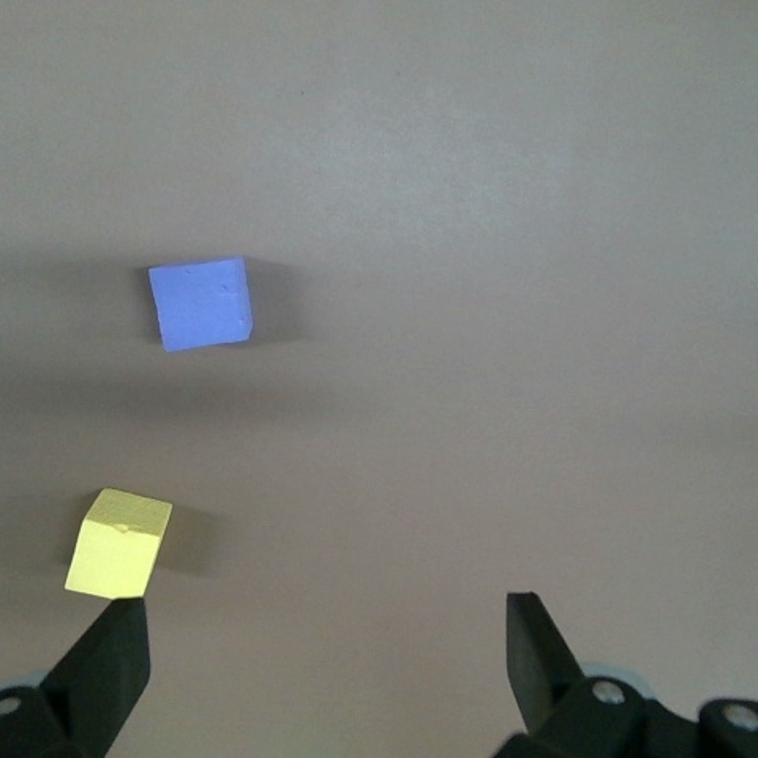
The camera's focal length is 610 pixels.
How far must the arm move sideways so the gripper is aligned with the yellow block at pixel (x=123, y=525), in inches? It's 6.9 in left.
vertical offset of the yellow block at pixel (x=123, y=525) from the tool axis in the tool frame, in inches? The gripper should go 3.4 in down.
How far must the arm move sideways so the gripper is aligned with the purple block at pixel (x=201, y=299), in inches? It's 4.1 in left.
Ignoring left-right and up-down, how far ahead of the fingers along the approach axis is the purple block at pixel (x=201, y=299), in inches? Estimated 10.9 in.
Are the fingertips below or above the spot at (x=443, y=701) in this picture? In the picture, the fingertips are above the spot at (x=443, y=701).
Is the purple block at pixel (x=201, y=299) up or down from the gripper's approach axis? It's up.
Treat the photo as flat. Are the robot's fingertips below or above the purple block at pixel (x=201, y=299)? In the photo, the robot's fingertips are below the purple block at pixel (x=201, y=299).
